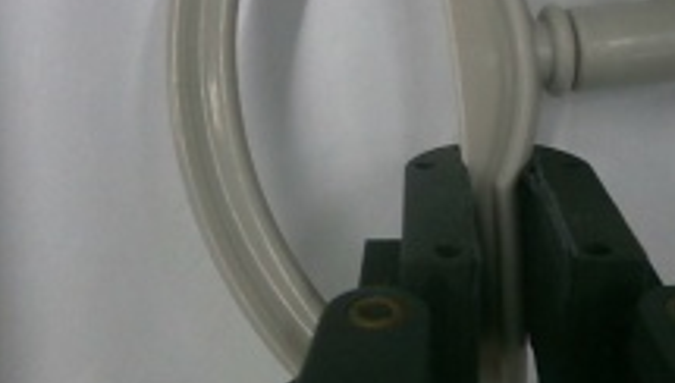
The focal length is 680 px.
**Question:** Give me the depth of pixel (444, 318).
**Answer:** 7.4 cm.

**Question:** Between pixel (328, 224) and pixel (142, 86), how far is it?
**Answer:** 4.1 cm.

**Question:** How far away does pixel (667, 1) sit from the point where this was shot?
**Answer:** 8.5 cm.

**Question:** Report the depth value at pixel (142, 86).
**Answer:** 12.6 cm.

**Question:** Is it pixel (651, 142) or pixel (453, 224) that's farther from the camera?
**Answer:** Pixel (651, 142).

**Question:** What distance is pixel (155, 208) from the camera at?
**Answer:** 12.4 cm.

